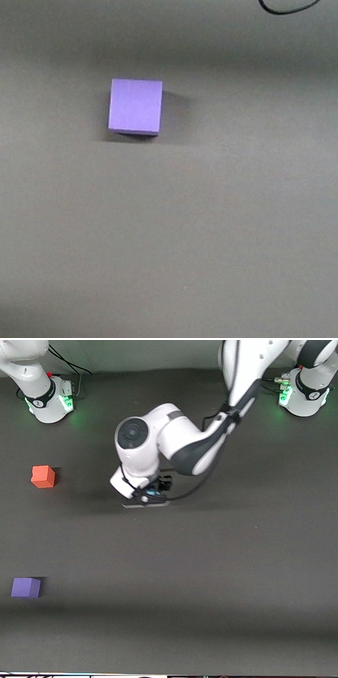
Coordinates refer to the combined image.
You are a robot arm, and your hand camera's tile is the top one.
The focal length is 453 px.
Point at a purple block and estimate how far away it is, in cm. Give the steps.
Position in the image: (135, 105)
Opposite edges: (133, 135), (137, 80)
Apparent size = sqrt((137 - 133)**2 + (135 - 80)**2) = 55 px
Real size ~ 6.5 cm
Depth = focal length * real size / apparent size = 453 * 6.5 / 55 = 53.5 cm
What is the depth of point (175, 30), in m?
0.58
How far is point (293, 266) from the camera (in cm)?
59.7
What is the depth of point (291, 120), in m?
0.58
